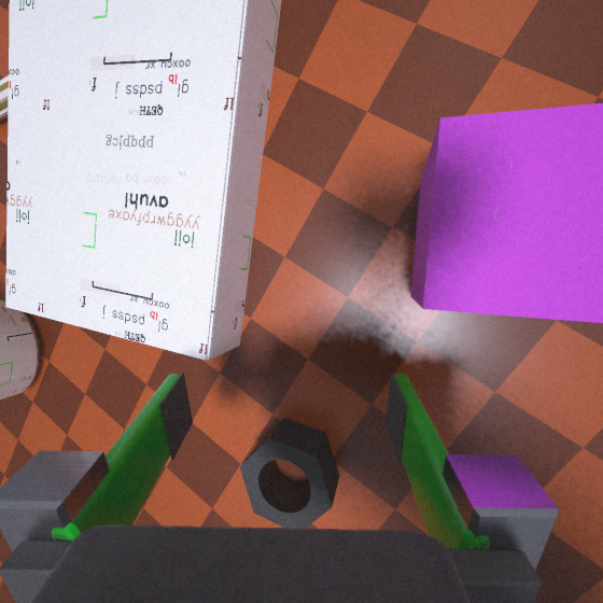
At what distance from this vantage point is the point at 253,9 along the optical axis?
11.4cm

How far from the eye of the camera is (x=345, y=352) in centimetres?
13.8

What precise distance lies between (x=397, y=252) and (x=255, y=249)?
0.068 metres

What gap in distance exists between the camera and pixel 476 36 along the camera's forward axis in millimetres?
113

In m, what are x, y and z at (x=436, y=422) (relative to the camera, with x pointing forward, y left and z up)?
(0.129, -0.059, -0.053)

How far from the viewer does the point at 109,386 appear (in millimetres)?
183

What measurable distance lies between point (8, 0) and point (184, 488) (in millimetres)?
313

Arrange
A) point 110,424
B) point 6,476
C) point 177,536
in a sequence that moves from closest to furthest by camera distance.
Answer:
point 177,536, point 110,424, point 6,476

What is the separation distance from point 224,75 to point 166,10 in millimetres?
39

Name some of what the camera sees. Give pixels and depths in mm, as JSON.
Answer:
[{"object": "book", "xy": [137, 164], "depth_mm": 128}, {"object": "block", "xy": [514, 215], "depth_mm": 73}, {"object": "nut", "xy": [284, 491], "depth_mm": 143}]

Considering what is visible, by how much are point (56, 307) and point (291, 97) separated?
0.508 ft

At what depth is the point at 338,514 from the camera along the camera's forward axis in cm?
14.6

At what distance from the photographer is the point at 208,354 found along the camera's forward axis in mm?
127

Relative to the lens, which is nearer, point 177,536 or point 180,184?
point 177,536

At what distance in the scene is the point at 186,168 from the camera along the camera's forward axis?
121 millimetres

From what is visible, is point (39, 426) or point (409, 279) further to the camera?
point (39, 426)

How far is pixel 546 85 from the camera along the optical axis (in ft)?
0.354

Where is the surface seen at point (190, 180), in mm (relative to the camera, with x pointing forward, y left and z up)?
(122, 46, 50)
